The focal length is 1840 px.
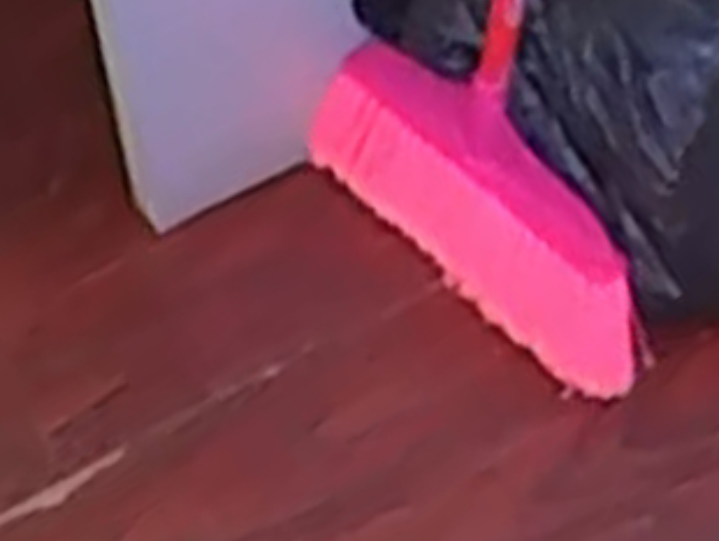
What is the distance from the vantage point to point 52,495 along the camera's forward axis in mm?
1175

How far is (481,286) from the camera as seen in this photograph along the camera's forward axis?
1240 mm

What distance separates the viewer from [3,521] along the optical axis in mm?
1167

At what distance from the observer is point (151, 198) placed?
4.439 feet

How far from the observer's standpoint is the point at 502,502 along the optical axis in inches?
47.77

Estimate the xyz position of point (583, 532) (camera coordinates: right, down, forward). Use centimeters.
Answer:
(14.5, 17.0, 119.1)

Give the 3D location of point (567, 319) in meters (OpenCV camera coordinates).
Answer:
(0.133, 0.031, 1.179)

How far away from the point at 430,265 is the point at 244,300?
137 millimetres

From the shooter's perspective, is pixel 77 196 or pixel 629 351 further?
pixel 77 196

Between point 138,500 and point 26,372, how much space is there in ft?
0.431

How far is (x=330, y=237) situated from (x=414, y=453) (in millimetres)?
172

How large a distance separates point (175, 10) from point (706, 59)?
44.7cm

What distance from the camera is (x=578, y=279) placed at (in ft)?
3.856

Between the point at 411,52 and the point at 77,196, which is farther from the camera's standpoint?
the point at 77,196

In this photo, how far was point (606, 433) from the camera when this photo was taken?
1232mm

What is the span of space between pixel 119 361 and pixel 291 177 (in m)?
0.196

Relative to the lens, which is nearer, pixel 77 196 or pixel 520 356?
pixel 520 356

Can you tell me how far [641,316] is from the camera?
1.191 m

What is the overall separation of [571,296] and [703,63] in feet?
0.561

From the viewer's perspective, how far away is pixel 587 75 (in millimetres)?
1159

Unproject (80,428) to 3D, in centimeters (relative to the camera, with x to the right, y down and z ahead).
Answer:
(-18.0, 10.2, 120.3)
